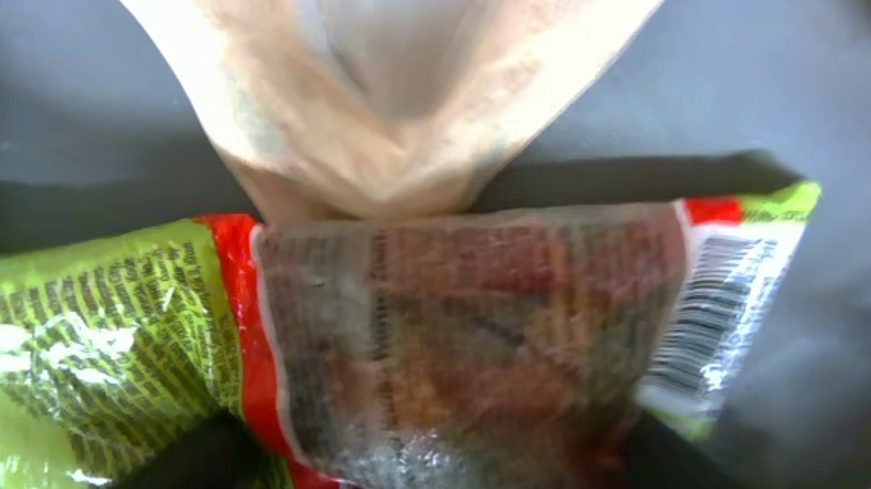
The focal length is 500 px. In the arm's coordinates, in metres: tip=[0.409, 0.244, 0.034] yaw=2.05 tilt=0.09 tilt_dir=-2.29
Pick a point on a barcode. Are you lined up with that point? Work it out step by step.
Barcode: pixel (714, 303)
Where the gripper would land: (419, 433)
Error right in the picture ~ 0.046 m
Error up in the picture ~ 0.031 m
Picture right, in the arm's axes = (cos(yaw), sin(yaw)) = (cos(2.05), sin(2.05)) = (-0.461, 0.887)
Picture up, in the arm's axes = (-sin(yaw), cos(yaw)) = (-0.887, -0.461)
Move = error right * picture right + error up * picture up = 0.046 * (-0.461, 0.887) + 0.031 * (-0.887, -0.461) = (-0.049, 0.027) m
New position = tip + move = (0.409, 0.244) + (-0.049, 0.027) = (0.360, 0.271) m
Length of the move = sqrt((-0.049)**2 + 0.027**2) = 0.056 m
Lined up (within 0.02 m)? 0.056 >= 0.02, so no
